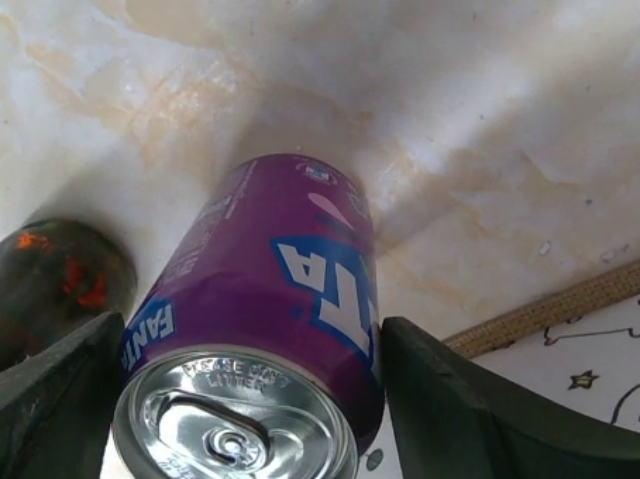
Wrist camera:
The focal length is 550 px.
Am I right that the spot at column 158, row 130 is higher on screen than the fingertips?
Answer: Yes.
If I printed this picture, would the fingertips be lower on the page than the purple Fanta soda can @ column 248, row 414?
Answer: No.
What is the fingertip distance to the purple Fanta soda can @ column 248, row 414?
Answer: Looks like 3.8 cm.
